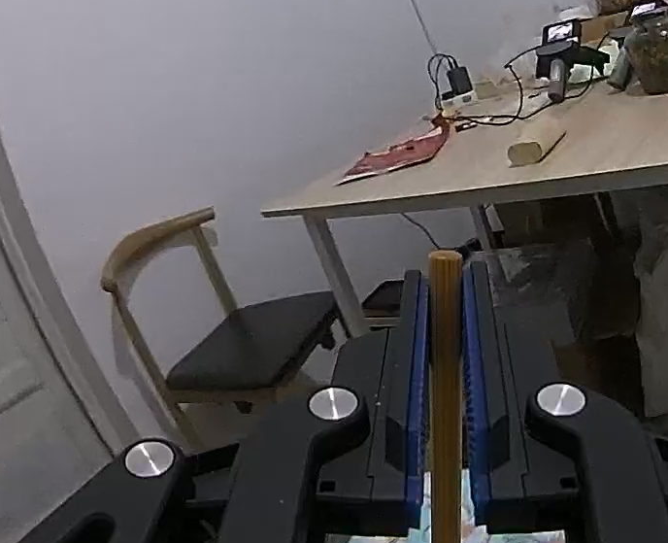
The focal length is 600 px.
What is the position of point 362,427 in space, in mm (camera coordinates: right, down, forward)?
(3, 22, 83)

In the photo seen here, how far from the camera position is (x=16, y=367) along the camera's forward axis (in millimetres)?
1470

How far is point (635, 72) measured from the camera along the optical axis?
0.893m

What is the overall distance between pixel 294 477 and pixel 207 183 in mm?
1568

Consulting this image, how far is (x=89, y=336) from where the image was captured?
1.362 metres

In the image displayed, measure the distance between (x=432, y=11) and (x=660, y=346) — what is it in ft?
5.226

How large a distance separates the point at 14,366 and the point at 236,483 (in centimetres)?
166.6

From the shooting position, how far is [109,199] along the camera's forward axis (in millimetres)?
1388

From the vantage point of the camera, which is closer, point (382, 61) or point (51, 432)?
point (51, 432)

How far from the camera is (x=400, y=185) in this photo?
953 mm

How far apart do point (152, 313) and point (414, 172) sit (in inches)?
31.82

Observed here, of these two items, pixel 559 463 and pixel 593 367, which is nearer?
pixel 559 463

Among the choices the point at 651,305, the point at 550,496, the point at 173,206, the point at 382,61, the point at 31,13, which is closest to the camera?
the point at 550,496

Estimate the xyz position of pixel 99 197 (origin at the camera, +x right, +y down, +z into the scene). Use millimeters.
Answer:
(-574, -153, 1373)

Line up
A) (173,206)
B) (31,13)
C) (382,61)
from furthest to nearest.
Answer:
1. (382,61)
2. (173,206)
3. (31,13)

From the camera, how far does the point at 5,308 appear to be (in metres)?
1.454

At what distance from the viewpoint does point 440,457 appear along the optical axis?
120 millimetres

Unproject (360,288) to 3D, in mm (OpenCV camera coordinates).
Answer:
(86, 57, 1972)

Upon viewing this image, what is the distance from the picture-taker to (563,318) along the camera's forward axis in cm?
103.0

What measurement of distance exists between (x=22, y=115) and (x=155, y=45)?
0.423 m

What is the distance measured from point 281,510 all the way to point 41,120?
1.422 meters

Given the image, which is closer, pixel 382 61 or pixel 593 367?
pixel 593 367

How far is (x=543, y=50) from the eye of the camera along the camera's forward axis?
3.678 ft
